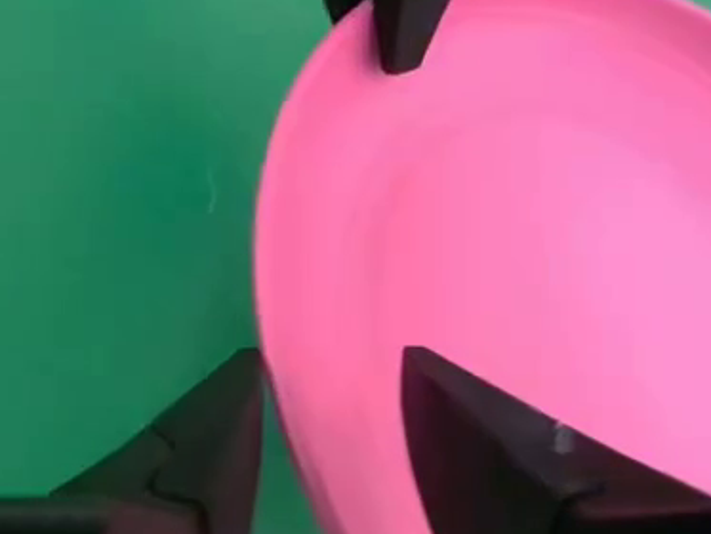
Work out whether the surface at (96, 456) or the surface at (431, 210) is the more distant one. Answer in a sentence. -> Given the surface at (96, 456) and the surface at (431, 210), the farther one from the lens is the surface at (96, 456).
Find the depth of the surface at (189, 178). Report lengths in m. Roughly is fine. Answer in a sentence. -> The surface at (189, 178) has a depth from the camera of 0.25 m.
Which of these is closer to the viewer: the surface at (142, 241) or the surface at (673, 65)? Answer in a sentence. -> Measured from the camera, the closer of the surface at (142, 241) and the surface at (673, 65) is the surface at (673, 65).
depth from camera for the surface at (56, 470)
Report lengths in m. Roughly is fine. Answer in a sentence. -> From where the picture was taken, the surface at (56, 470) is about 0.21 m away.
How far is it from the surface at (56, 470) over to the surface at (431, 210) (m)? Roughly is fine. Answer in a sentence. -> distance from the surface at (56, 470) to the surface at (431, 210) is roughly 0.16 m
